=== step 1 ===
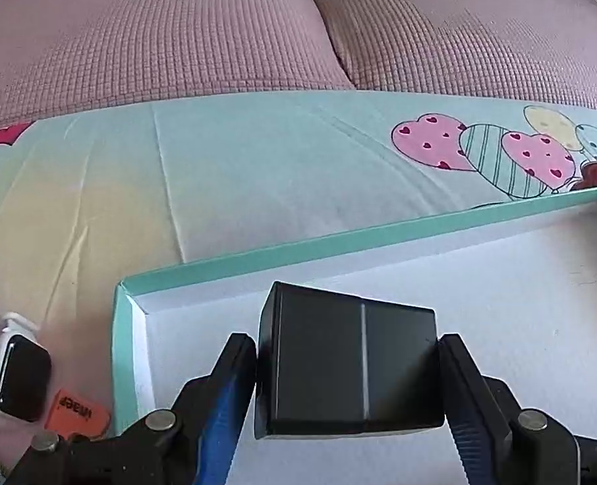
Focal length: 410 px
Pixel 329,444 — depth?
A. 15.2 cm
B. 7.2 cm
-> A
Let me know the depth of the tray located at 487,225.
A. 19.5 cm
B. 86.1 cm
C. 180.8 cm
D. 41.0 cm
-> A
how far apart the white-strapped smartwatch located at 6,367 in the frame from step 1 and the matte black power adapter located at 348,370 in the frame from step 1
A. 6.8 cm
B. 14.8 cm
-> B
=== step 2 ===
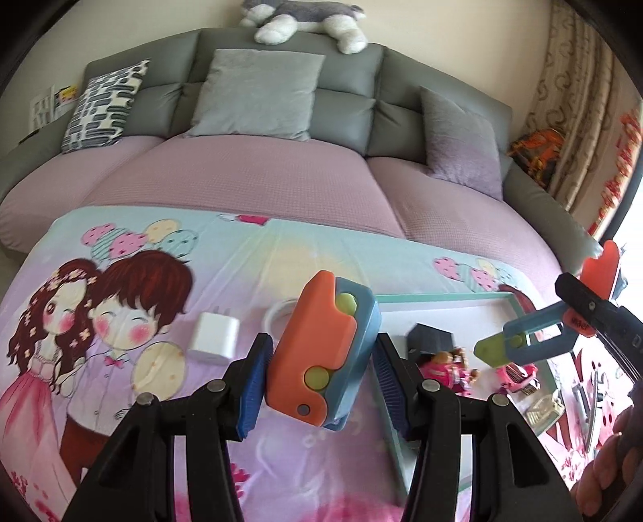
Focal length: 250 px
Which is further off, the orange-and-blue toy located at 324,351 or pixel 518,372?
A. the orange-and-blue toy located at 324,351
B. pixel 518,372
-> B
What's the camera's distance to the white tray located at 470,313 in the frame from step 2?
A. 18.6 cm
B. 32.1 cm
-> B
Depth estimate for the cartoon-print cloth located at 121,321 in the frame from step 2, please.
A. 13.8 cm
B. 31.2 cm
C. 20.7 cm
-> C
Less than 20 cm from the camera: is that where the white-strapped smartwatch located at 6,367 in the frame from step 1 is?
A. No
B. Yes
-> B
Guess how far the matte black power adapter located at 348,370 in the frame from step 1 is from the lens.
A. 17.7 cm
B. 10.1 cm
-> B
